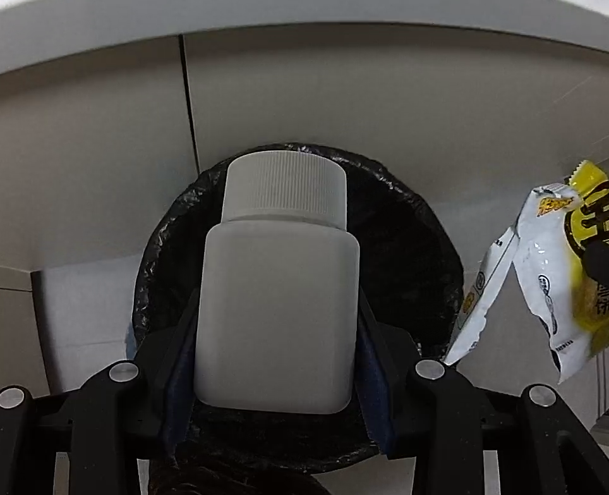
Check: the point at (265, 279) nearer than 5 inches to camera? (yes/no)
yes

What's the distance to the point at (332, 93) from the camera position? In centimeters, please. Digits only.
26

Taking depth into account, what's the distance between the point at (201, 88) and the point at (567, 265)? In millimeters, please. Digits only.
226

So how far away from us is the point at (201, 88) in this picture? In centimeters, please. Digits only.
22

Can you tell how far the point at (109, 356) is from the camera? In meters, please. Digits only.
0.83

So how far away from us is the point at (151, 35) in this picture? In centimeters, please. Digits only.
13

